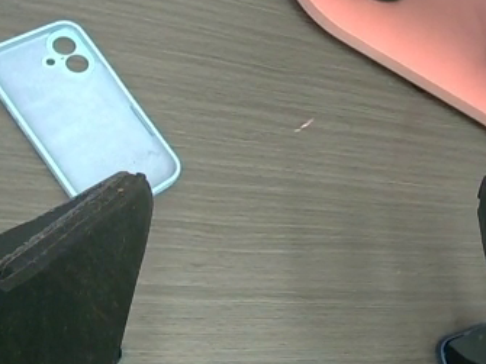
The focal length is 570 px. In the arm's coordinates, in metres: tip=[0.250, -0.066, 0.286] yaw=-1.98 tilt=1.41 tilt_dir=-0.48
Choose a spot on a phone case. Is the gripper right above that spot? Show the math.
Phone case: at (50, 74)
Where the gripper would land: (139, 341)
Gap right in the image ≈ -0.092 m
Gap up in the image ≈ 0.176 m
Image right, in the arm's axes = (cos(yaw), sin(yaw)) = (cos(-1.98), sin(-1.98)) = (-0.398, -0.917)
Image up, in the arm's axes = (-sin(yaw), cos(yaw)) = (0.917, -0.398)
Move = gap right × image right + gap up × image up = -0.092 × (-0.398, -0.917) + 0.176 × (0.917, -0.398) = (0.198, 0.014) m
Target = tip + move = (0.250, -0.066) + (0.198, 0.014) = (0.448, -0.052) m
Distance to move = √(0.198² + 0.014²) = 0.198 m
Lined up (within 0.02 m)? 0.198 ≥ 0.02, so no
